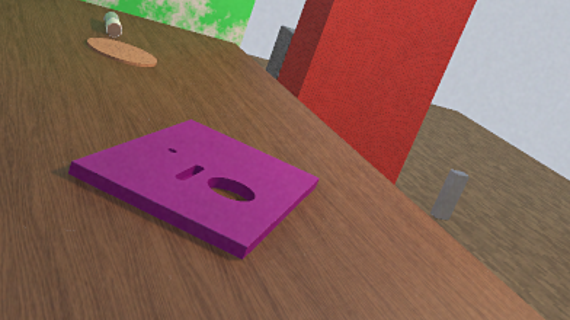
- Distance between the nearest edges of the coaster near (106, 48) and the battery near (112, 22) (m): 0.032 m
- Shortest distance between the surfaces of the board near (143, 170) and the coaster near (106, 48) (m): 0.195 m
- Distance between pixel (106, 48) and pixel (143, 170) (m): 0.377 m
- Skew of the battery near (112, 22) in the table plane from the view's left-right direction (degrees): 72°
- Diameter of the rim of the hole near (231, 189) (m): 0.042 m
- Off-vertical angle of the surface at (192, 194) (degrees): 90°
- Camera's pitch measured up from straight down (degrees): 72°
